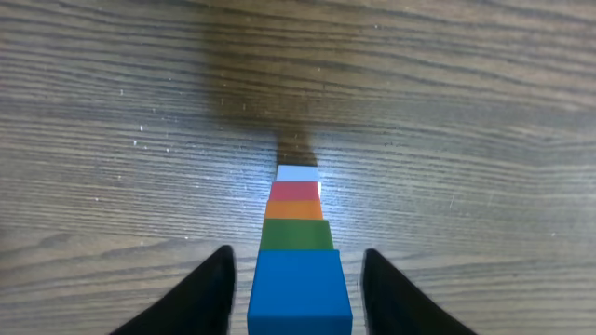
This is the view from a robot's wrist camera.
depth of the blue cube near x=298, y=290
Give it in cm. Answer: about 8 cm
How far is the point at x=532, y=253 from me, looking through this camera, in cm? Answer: about 22 cm
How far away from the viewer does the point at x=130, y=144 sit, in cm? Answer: about 19 cm
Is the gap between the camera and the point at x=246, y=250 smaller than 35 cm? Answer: yes
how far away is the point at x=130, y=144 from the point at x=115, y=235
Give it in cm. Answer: about 7 cm
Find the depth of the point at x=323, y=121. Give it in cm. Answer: about 19 cm
